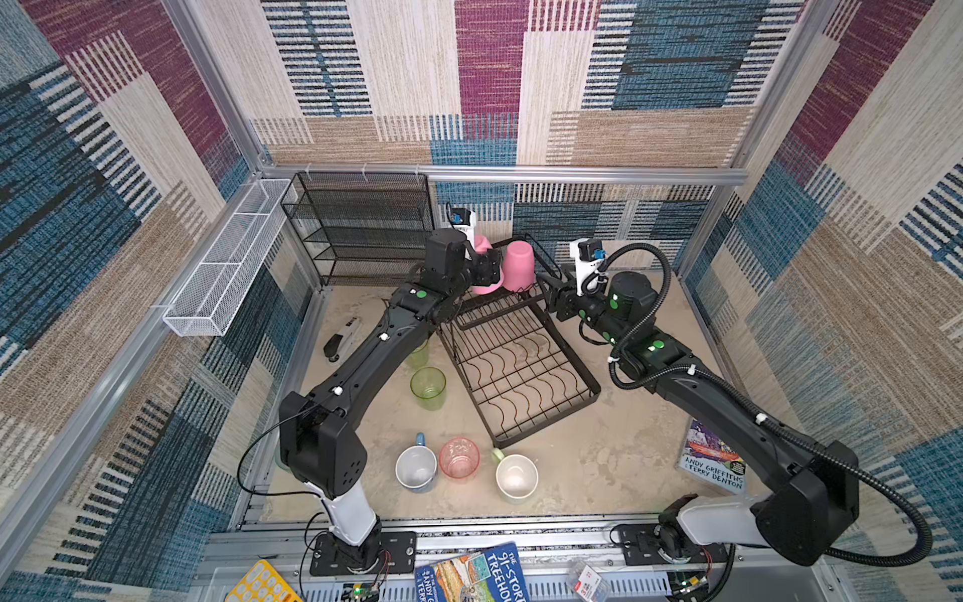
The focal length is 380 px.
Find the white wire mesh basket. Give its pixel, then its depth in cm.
(217, 281), 75.1 cm
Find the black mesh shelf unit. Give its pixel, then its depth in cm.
(321, 205), 104.9 cm
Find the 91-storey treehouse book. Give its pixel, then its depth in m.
(490, 574), 0.703 m
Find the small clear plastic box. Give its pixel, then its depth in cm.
(586, 581), 70.0 cm
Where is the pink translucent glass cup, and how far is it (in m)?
(459, 457), 0.862 m
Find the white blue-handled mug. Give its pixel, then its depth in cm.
(416, 465), 82.9 cm
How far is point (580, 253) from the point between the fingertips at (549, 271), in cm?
12.0
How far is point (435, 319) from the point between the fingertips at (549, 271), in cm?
27.1
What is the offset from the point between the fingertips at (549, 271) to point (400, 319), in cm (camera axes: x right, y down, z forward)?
-24.9, 9.0, -18.7
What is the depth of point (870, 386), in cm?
66.0
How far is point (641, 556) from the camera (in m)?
0.74
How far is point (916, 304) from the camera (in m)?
0.58
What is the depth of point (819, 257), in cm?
75.0
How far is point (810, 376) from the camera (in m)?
0.79
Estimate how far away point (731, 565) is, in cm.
72.8
